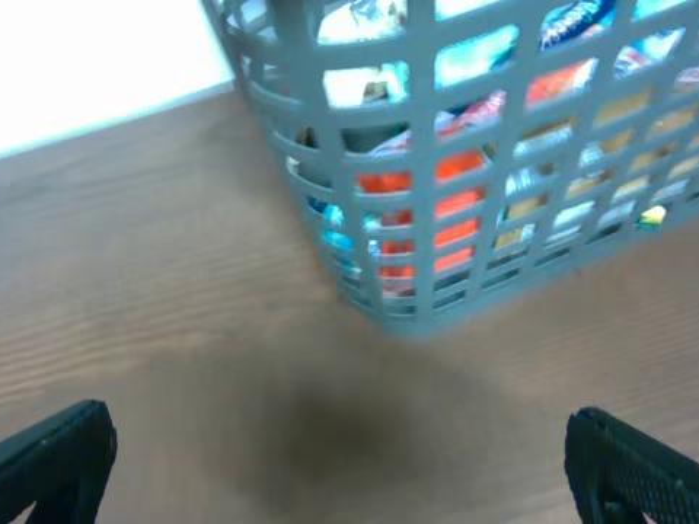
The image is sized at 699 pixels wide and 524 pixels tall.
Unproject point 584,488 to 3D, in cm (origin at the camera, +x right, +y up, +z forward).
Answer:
(4.5, -4.3, 9.0)

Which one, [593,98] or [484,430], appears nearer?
[593,98]

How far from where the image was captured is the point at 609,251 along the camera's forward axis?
346mm

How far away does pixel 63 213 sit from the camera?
0.46 meters

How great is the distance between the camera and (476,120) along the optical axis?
0.17 m

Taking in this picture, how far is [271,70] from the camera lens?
0.487 ft

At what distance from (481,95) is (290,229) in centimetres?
26.8

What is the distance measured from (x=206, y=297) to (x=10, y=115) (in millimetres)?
371

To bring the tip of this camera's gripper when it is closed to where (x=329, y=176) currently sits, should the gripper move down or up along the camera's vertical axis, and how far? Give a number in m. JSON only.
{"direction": "up", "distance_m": 0.067}

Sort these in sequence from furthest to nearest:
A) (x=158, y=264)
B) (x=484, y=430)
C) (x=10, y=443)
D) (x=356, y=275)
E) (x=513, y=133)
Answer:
1. (x=158, y=264)
2. (x=484, y=430)
3. (x=356, y=275)
4. (x=513, y=133)
5. (x=10, y=443)

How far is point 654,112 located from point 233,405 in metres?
0.28

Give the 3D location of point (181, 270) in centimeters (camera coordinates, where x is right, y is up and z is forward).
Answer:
(-14.1, -0.7, 39.4)

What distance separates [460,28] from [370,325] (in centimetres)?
23.3

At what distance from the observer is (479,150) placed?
18.9cm

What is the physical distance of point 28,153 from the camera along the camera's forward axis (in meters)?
0.54

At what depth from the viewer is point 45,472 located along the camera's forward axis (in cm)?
7.3

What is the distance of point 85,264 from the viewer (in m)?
0.41

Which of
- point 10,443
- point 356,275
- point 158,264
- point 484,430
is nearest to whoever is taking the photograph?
point 10,443

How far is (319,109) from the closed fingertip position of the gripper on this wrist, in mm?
101

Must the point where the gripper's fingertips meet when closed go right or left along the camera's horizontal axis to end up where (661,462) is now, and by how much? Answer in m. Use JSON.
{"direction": "right", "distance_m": 0.050}

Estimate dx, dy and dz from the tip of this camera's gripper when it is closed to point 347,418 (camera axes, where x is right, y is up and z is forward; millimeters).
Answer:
(1, -65, 204)

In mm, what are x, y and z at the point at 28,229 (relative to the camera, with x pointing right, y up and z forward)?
(-314, 32, 453)

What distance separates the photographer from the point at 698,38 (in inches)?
6.92

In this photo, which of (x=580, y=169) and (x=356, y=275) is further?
(x=356, y=275)

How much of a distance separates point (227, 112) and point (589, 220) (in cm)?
40.5

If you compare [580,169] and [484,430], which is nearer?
[580,169]

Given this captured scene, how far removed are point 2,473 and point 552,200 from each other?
23.1 centimetres
